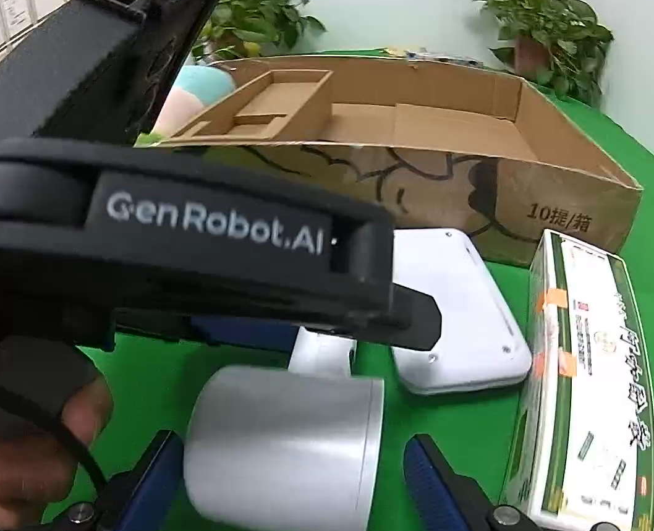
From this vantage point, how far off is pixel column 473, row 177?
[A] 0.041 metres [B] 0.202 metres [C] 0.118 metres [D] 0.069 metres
B
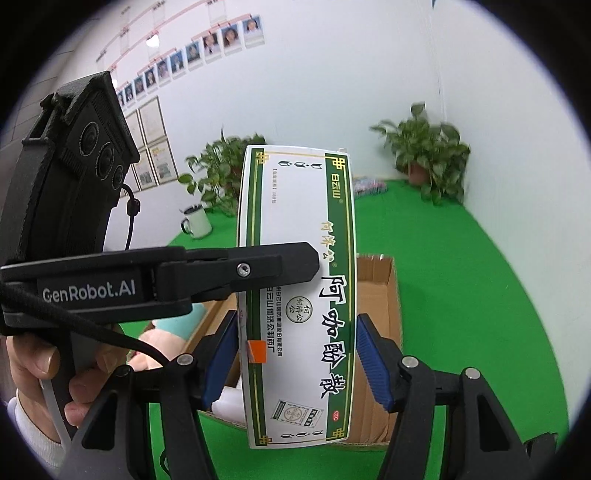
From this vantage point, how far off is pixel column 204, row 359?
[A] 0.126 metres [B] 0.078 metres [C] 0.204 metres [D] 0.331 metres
B
